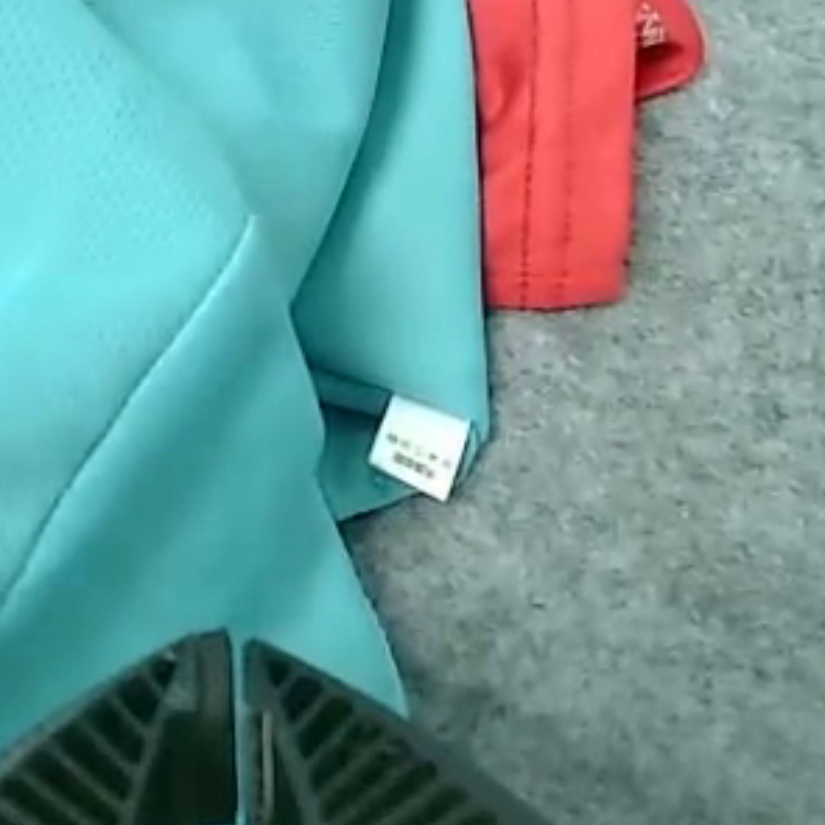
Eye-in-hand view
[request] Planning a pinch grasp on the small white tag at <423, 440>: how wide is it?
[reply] Around 13 millimetres.
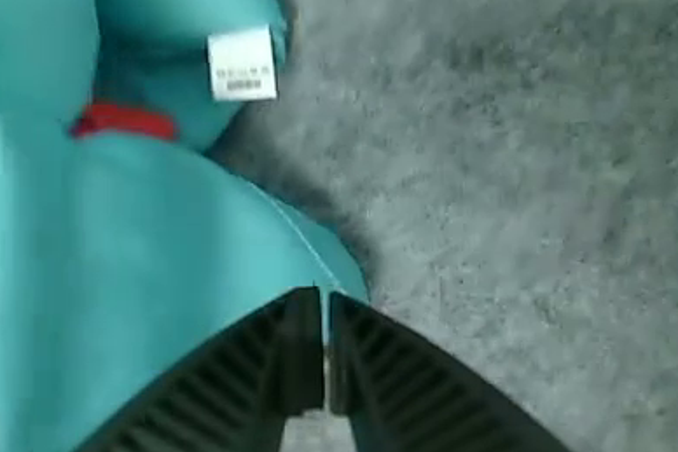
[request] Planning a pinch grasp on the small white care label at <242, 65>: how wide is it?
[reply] Around 13 millimetres.
